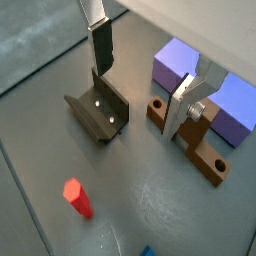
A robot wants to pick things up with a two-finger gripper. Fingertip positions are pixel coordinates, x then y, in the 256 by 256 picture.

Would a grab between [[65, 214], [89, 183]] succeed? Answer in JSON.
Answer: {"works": true}

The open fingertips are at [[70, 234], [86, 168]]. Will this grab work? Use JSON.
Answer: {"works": true}

